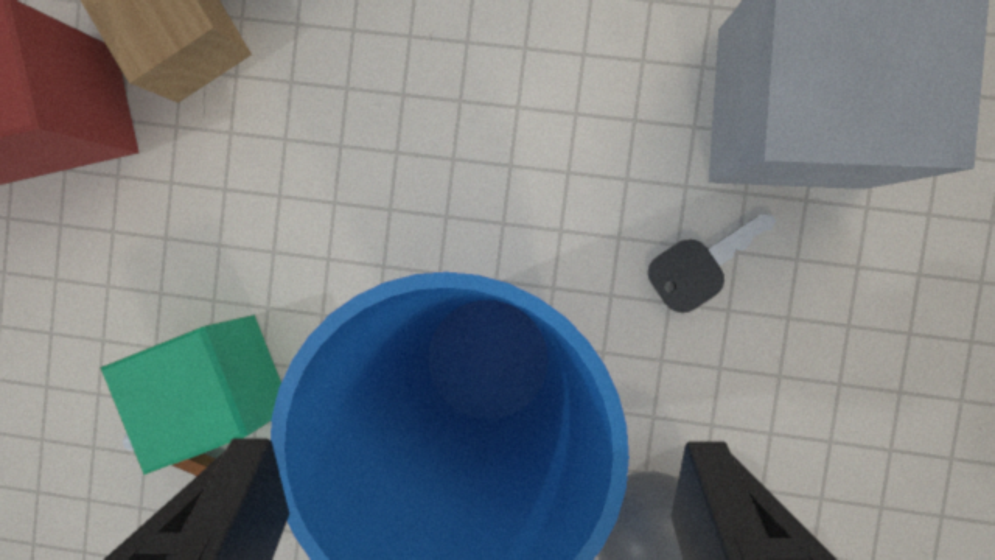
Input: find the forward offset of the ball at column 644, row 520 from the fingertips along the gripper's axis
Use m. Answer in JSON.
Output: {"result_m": 0.049}
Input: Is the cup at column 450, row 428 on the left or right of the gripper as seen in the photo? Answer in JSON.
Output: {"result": "left"}
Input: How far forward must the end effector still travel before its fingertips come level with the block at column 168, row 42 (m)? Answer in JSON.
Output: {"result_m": 0.130}
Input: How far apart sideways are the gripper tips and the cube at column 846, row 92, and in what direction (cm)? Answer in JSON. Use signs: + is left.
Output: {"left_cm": -9.3}
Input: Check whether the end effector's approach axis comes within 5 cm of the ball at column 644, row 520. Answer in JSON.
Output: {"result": false}
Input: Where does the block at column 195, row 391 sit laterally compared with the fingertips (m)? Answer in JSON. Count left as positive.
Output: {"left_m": 0.092}
